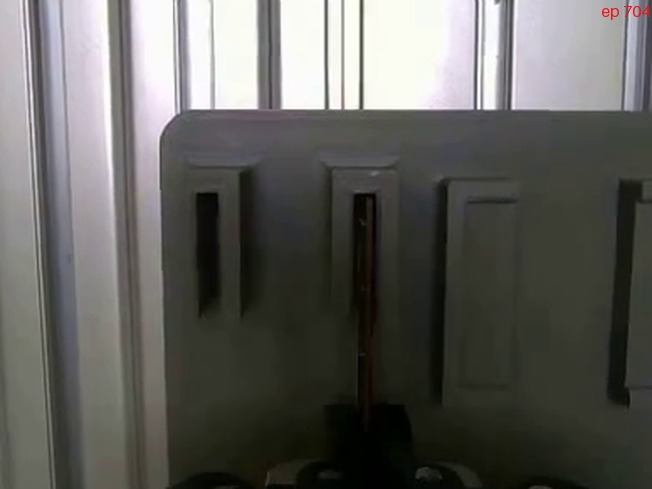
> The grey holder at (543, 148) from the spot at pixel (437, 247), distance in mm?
36 mm
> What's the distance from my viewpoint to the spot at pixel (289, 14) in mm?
171 mm
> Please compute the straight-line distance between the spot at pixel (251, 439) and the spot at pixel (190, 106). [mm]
90 mm
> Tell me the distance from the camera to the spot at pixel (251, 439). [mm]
179 mm
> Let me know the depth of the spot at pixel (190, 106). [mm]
175 mm
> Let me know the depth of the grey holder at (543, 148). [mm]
167 mm
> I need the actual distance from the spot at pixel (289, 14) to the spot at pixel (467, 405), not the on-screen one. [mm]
110 mm
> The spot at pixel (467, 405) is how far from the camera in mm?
169 mm
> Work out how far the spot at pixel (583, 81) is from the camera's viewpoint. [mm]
174 mm
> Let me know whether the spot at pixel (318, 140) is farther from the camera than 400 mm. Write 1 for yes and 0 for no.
0
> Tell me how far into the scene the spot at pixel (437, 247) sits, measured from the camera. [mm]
170 mm
